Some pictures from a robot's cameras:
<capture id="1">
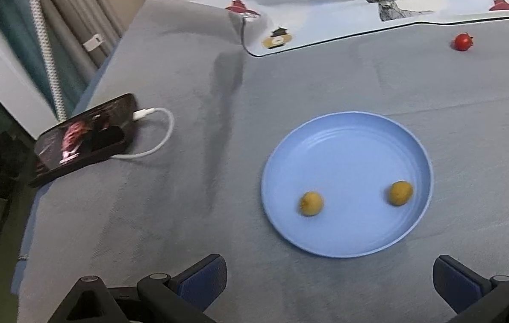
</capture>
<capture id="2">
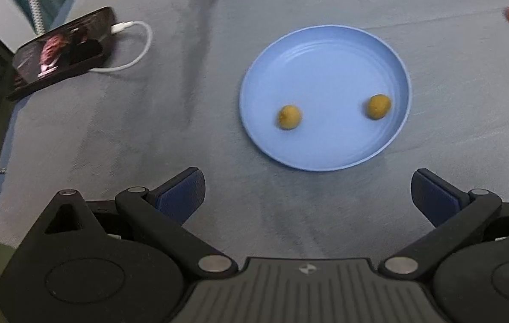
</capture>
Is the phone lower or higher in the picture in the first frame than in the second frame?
lower
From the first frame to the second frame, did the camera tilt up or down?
down
